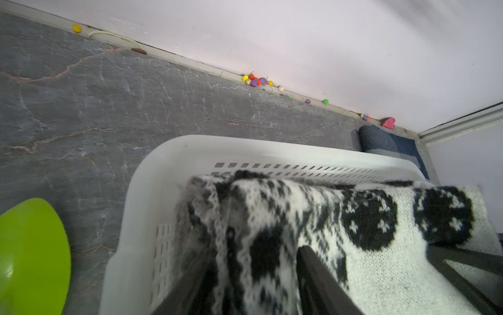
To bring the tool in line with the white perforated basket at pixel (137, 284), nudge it left.
